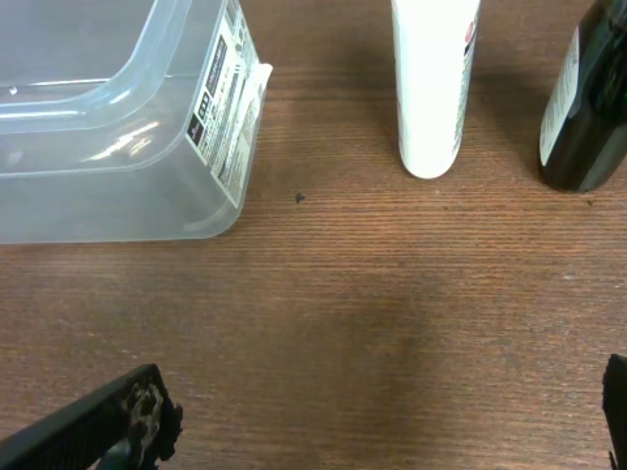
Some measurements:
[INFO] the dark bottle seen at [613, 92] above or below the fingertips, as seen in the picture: above
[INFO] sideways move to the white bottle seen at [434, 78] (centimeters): right 2
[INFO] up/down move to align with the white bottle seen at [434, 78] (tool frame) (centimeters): up 6
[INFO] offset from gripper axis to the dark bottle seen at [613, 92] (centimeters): right 8; up 6
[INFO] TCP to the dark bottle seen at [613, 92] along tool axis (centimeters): 8
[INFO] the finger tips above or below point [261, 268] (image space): below
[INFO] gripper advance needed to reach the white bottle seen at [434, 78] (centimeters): 9
